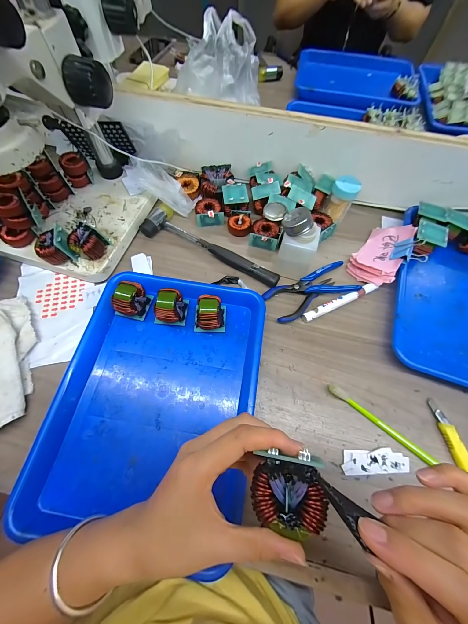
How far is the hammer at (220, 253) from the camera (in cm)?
42.1
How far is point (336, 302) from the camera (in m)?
0.376
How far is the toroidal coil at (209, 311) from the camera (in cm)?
34.8
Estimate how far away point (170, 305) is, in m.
0.331
